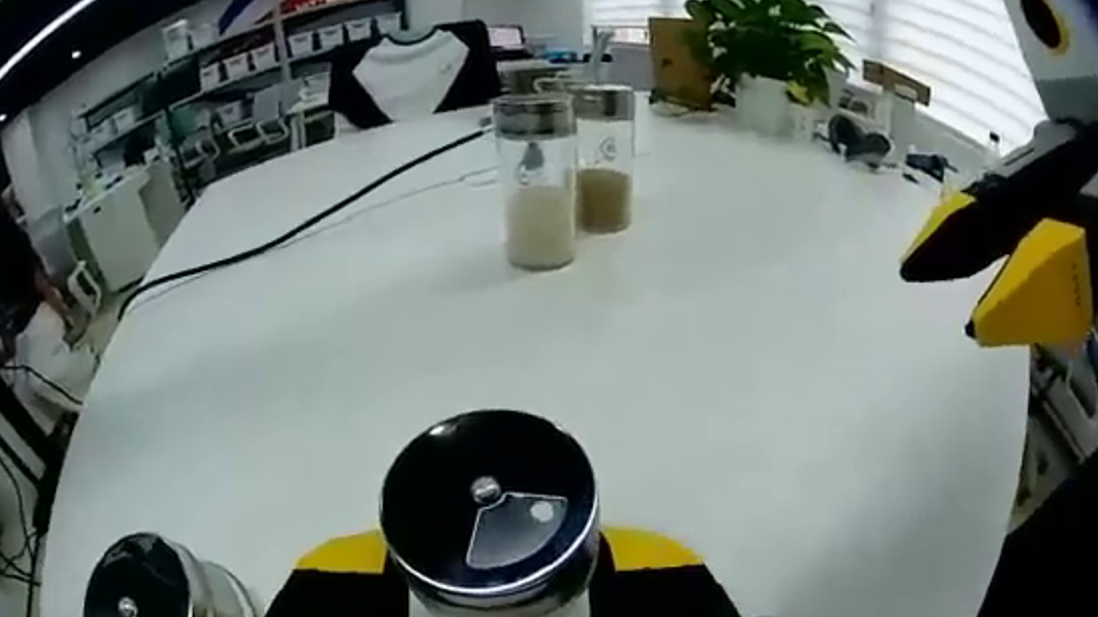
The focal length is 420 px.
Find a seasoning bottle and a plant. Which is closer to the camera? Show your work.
Seasoning bottle: at (531, 125), depth ~ 23.3 cm
Plant: at (776, 35), depth ~ 53.1 cm
Comparison: 23.3 < 53.1
Answer: seasoning bottle
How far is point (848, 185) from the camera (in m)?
0.468
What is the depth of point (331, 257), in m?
0.354
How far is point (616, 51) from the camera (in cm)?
207.7
